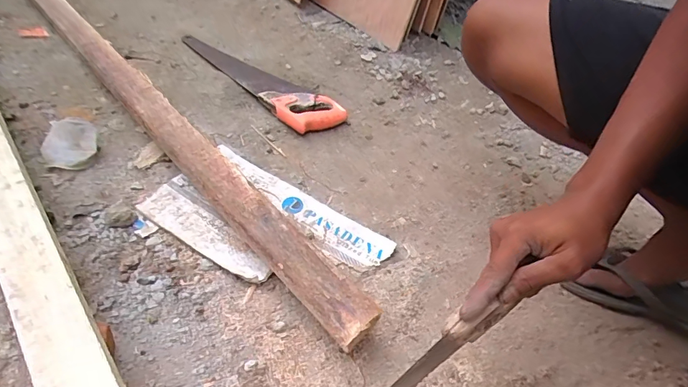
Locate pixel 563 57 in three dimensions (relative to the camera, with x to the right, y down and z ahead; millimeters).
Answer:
(248, -154, 474)

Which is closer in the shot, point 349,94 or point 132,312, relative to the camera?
point 132,312

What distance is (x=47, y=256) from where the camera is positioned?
1.467 feet

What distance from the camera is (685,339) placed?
56.7 centimetres

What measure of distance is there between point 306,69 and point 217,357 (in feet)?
2.223

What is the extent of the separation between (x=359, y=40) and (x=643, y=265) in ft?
2.624

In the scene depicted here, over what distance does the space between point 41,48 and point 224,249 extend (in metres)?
0.799

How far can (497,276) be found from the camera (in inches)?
13.49

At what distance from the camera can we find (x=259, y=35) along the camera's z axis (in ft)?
3.478

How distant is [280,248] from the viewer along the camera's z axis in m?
0.524

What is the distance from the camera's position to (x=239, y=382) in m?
0.469

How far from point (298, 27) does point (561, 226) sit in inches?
37.54

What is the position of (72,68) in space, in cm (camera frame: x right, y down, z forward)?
(-60.6, -27.8, 93.4)

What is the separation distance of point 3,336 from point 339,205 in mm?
457

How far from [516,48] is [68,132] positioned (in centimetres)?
70.0

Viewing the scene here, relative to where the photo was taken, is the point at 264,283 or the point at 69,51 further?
the point at 69,51

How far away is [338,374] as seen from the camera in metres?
0.479

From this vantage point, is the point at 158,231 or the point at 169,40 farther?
the point at 169,40

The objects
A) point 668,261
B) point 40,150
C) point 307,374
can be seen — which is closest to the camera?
point 307,374

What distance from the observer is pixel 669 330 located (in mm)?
568

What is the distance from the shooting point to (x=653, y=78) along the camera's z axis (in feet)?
1.170

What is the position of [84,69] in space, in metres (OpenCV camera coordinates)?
(-0.576, -0.275, 0.928)

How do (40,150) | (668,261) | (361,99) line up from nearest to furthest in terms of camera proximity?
(668,261) < (40,150) < (361,99)
